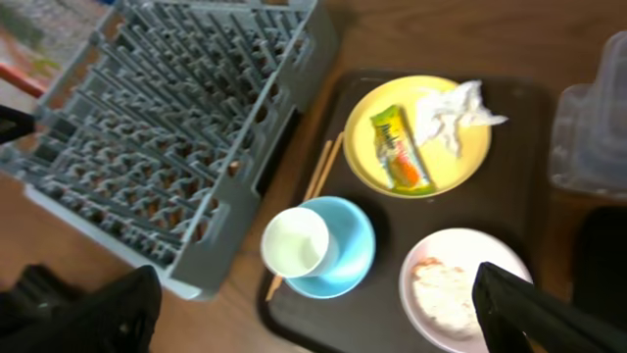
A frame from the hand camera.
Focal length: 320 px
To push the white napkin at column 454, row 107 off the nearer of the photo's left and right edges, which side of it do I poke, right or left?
left

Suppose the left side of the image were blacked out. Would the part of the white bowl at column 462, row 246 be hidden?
no

